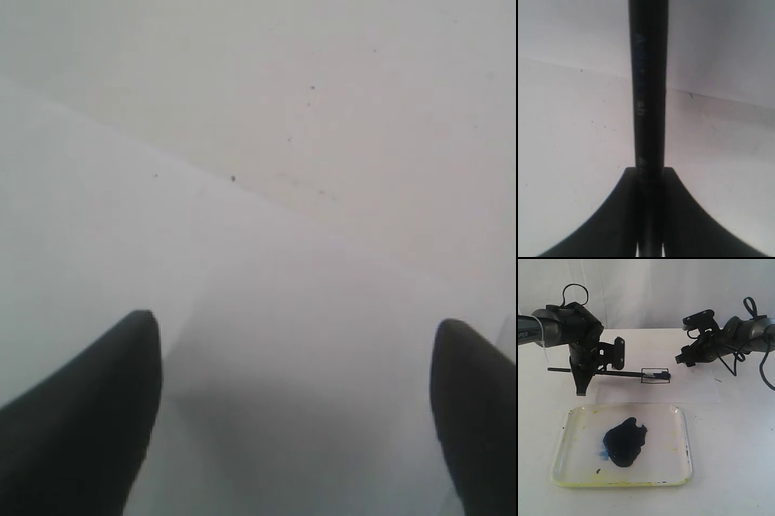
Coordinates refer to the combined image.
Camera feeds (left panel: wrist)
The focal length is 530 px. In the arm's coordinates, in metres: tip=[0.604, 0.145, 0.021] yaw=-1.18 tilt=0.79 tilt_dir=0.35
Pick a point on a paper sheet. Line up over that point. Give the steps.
Paper sheet: pixel (74, 218)
Going straight down, the gripper lands at: (303, 394)
Gap right in the image: about -0.067 m
Gap up in the image: about 0.049 m
Image right, in the arm's axes = (cos(yaw), sin(yaw)) = (cos(-1.18), sin(-1.18)) = (0.381, -0.925)
Image up, in the arm's axes = (-sin(yaw), cos(yaw)) = (0.925, 0.381)
Move = gap right * image right + gap up * image up = -0.067 * (0.381, -0.925) + 0.049 * (0.925, 0.381) = (0.020, 0.081) m
Target = tip + move = (0.604, 0.145) + (0.020, 0.081) = (0.624, 0.226) m
Distance to move = sqrt(0.020^2 + 0.081^2) = 0.083 m
Already lined up (within 0.02 m)? 0.083 >= 0.02, so no
